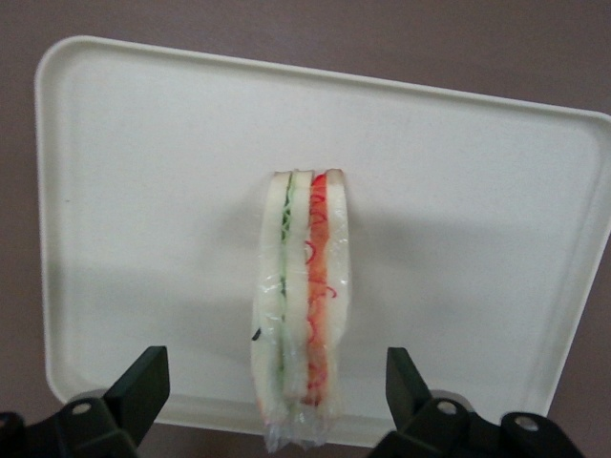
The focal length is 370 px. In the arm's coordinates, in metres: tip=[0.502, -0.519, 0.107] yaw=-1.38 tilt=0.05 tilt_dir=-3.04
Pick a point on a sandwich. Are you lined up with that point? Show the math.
Sandwich: pixel (302, 305)
Going straight down, the gripper lands at: (285, 315)
Error right in the picture ~ 0.009 m
Error up in the picture ~ 0.005 m
Picture right, in the arm's axes = (cos(yaw), sin(yaw)) = (cos(-1.38), sin(-1.38)) = (0.190, -0.982)
Picture up, in the arm's axes = (-sin(yaw), cos(yaw)) = (0.982, 0.190)
Move = error right * picture right + error up * picture up = 0.009 * (0.190, -0.982) + 0.005 * (0.982, 0.190) = (0.007, -0.008) m
Target = tip + move = (0.502, -0.519) + (0.007, -0.008) = (0.509, -0.527) m
Length of the move = sqrt(0.007**2 + (-0.008)**2) = 0.011 m
Lined up (within 0.02 m)? 0.011 < 0.02, so yes
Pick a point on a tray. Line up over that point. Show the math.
Tray: pixel (143, 190)
Going straight down, the gripper lands at: (285, 315)
Error right in the picture ~ -0.098 m
Error up in the picture ~ 0.062 m
Picture right, in the arm's axes = (cos(yaw), sin(yaw)) = (cos(-1.38), sin(-1.38)) = (0.190, -0.982)
Picture up, in the arm's axes = (-sin(yaw), cos(yaw)) = (0.982, 0.190)
Move = error right * picture right + error up * picture up = -0.098 * (0.190, -0.982) + 0.062 * (0.982, 0.190) = (0.042, 0.108) m
Target = tip + move = (0.502, -0.519) + (0.042, 0.108) = (0.544, -0.411) m
Length of the move = sqrt(0.042**2 + 0.108**2) = 0.116 m
Lined up before the move (within 0.02 m)? 0.116 >= 0.02, so no
